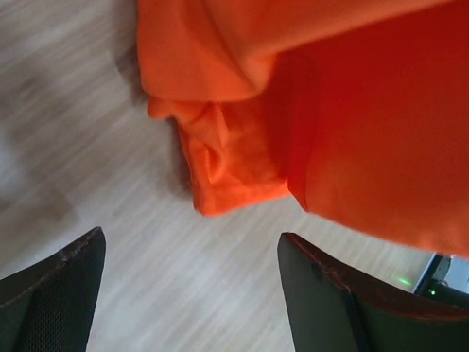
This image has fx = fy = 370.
- How far ahead of your fingertips is the cloth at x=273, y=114, counting only the way the gripper faces?
- 2.5 inches
- What's the horizontal offset of the cloth from the tool tip in this view?
- 1.5 inches right
